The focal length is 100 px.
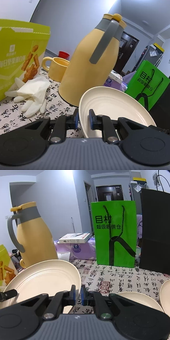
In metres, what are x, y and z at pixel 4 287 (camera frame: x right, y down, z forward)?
(-0.350, 0.136, 0.298)

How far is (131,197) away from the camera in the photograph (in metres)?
2.320

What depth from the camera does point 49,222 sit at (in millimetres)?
2962

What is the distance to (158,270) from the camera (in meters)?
0.332

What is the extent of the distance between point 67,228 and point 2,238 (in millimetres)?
1893

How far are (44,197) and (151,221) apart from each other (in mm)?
3310

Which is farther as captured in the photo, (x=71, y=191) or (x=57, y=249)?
(x=71, y=191)

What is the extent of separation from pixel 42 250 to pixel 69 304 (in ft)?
0.860

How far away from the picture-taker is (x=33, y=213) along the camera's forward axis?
277 mm

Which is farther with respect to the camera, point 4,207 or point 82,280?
point 4,207

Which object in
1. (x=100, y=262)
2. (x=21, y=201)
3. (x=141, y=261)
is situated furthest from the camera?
(x=21, y=201)

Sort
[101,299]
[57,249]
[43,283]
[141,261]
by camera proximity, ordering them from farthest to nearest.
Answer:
[57,249], [141,261], [43,283], [101,299]

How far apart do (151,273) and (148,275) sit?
0.028 m

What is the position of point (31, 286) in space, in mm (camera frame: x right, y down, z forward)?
(-127, 72, 196)

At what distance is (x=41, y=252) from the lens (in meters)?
0.306

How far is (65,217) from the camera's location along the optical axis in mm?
2726

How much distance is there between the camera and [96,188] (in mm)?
3891

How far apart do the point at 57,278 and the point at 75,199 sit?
2709 millimetres

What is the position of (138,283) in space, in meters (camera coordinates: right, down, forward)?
(0.199, 0.099, 0.306)

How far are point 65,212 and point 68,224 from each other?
0.384 m

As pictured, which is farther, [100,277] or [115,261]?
[115,261]

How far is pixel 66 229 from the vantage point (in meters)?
2.895

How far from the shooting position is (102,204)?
33.5 cm
